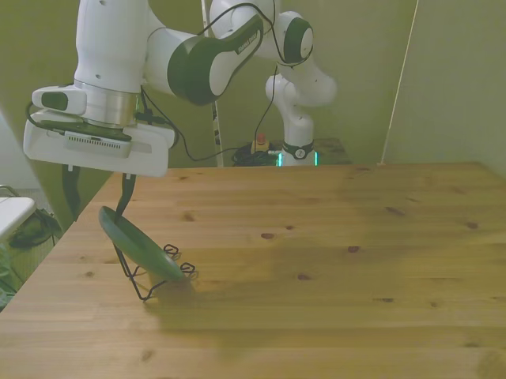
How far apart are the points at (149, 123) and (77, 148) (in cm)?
10.8
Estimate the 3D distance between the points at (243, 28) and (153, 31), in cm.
14.5
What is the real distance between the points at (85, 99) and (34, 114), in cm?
7.4
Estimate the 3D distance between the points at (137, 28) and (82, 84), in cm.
10.3
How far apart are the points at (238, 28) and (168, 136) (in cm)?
21.1
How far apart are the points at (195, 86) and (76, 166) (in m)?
0.223
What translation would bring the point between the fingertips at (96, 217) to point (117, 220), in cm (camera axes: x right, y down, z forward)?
3.6, 0.5, 0.0
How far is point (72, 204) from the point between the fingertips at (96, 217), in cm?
4.4
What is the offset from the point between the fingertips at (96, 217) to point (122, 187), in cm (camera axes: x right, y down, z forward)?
5.2, -5.0, -2.0
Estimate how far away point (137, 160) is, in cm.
47.8
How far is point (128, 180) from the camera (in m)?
0.494
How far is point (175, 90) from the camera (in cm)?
45.8
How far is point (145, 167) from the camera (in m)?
0.486
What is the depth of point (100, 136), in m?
0.453
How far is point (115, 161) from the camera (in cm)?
47.0
